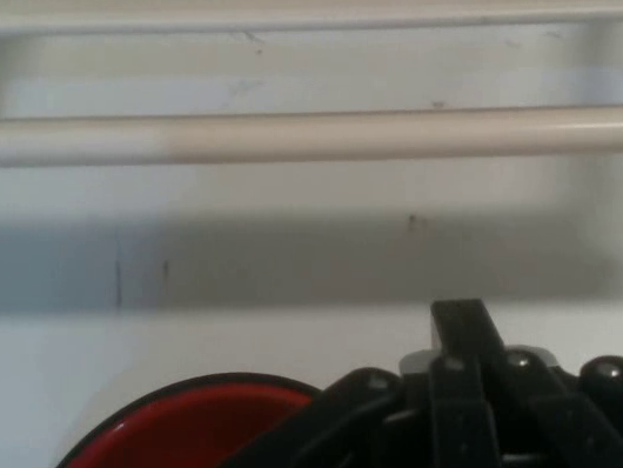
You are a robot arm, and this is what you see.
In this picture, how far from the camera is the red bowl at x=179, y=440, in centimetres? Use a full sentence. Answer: The range from the camera to the red bowl at x=179, y=440 is 32.0 centimetres.
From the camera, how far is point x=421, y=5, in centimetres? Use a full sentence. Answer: Along the camera's viewing axis, point x=421, y=5 is 26.8 centimetres out.
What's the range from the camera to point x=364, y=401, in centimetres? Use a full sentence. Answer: Looking through the camera, point x=364, y=401 is about 12.5 centimetres away.
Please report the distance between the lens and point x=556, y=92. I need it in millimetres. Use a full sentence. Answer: In camera coordinates, point x=556, y=92 has a depth of 436 millimetres.
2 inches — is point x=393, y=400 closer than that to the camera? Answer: no
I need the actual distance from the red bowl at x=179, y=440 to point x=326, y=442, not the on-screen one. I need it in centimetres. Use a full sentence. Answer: Between the red bowl at x=179, y=440 and point x=326, y=442, the distance is 22.0 centimetres.
